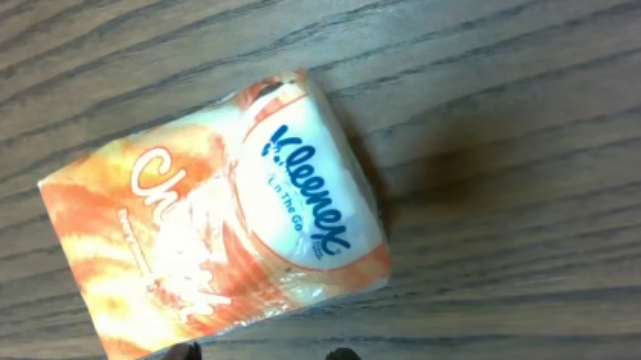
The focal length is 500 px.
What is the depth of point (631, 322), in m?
0.121
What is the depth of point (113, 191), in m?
0.117
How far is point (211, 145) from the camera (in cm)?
10.9
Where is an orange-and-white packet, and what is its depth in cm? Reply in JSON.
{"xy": [217, 228], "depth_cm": 10.9}
